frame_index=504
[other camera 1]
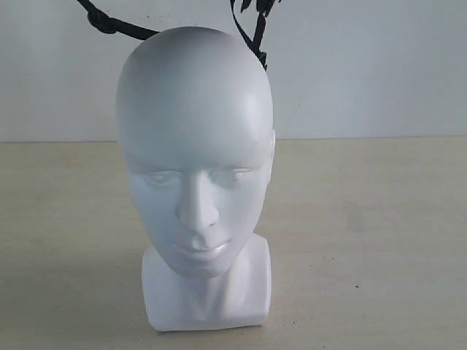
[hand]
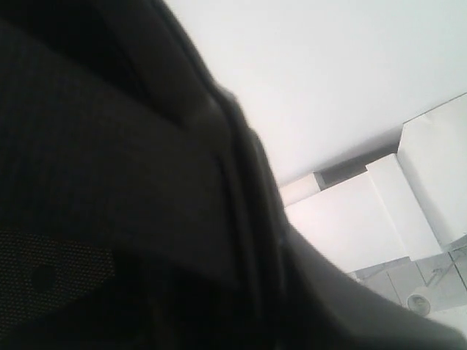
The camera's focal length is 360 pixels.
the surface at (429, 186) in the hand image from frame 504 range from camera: 166 cm
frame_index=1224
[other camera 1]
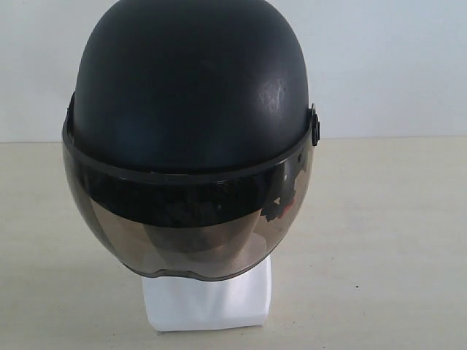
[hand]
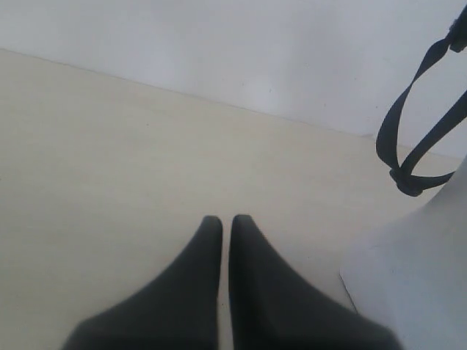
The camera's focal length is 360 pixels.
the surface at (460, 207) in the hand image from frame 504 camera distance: 158 cm
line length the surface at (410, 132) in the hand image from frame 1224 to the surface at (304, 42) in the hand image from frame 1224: 30 cm
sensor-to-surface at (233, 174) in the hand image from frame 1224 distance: 48 cm
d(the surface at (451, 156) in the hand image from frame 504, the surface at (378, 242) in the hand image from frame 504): 50 cm
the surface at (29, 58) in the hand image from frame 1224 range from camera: 60 cm
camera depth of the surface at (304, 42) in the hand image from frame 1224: 60 cm
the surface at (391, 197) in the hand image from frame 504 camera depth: 174 cm
